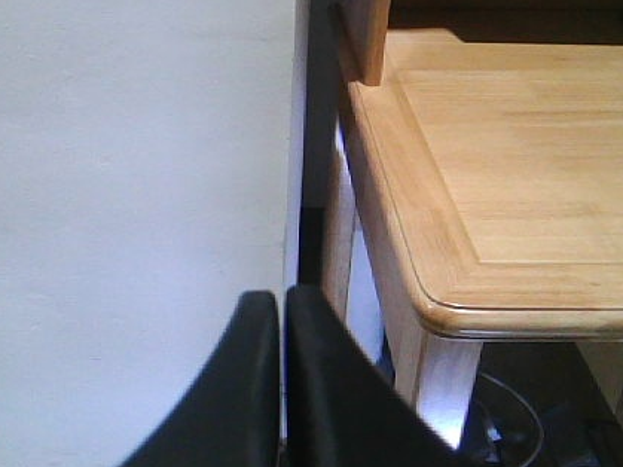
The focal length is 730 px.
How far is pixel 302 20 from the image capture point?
0.63 meters

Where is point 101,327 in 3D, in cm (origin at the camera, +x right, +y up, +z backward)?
(-21.8, -9.8, -77.2)

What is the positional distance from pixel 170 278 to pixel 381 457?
0.68 metres

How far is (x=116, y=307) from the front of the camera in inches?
29.80

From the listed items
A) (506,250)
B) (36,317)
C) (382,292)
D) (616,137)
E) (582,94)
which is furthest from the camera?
(36,317)

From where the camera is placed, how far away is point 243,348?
0.09 meters

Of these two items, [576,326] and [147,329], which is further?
[147,329]

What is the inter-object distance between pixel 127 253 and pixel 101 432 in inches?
10.53

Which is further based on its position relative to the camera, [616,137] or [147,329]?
[147,329]

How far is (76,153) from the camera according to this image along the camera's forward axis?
2.037 ft

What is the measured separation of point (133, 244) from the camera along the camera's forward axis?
2.312 ft

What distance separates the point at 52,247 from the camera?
0.69m

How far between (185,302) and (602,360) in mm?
415

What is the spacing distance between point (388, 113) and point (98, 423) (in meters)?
0.50

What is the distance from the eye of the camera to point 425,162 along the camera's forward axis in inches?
21.87

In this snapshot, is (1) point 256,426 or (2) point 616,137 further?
(2) point 616,137

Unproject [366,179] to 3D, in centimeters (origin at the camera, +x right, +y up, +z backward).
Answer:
(4.4, 4.3, -58.7)

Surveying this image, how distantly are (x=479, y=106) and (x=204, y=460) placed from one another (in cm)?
59.9

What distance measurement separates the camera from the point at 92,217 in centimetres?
67.3

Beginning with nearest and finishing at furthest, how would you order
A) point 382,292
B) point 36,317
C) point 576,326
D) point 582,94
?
point 576,326 → point 382,292 → point 582,94 → point 36,317

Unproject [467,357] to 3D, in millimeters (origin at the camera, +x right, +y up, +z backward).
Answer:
(93, -73, -458)

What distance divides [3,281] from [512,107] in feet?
1.63

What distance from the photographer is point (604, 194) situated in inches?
20.89
